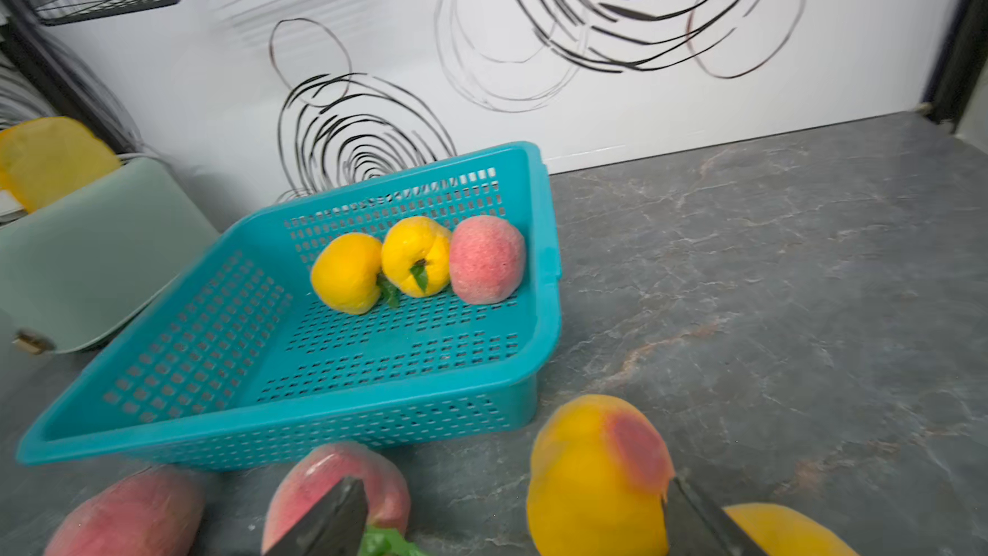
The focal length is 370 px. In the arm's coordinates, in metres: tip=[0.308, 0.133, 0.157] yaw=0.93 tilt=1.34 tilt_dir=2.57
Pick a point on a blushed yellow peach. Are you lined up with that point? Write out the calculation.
Blushed yellow peach: at (594, 485)
Spot straight below the gripper: (588, 555)
Gap right in the picture: about 0.007 m
Gap up in the picture: about 0.020 m
Picture right, in the arm's axes = (cos(yaw), sin(yaw)) = (cos(0.93), sin(0.93)) = (0.598, 0.802)
Picture up, in the arm's axes = (-sin(yaw), cos(yaw)) = (-0.802, 0.598)
Move = gap right * picture right + gap up * picture up = 0.007 * (0.598, 0.802) + 0.020 * (-0.802, 0.598) = (-0.012, 0.018) m
Target = tip + move = (0.308, 0.133) + (-0.012, 0.018) = (0.296, 0.151) m
Distance to move = sqrt((-0.012)^2 + 0.018^2) = 0.022 m
Lined up (within 0.02 m)? 0.022 >= 0.02, so no
